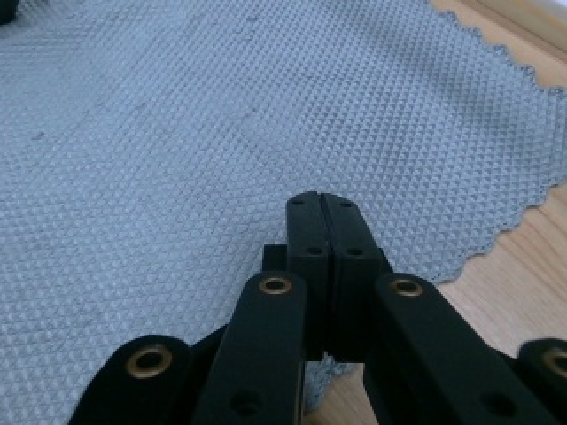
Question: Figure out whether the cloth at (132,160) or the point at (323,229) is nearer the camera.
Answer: the point at (323,229)

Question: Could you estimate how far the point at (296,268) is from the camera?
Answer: approximately 7.6 centimeters

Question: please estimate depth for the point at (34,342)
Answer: approximately 9.1 centimeters

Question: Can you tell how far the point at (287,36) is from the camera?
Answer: approximately 16.5 centimeters

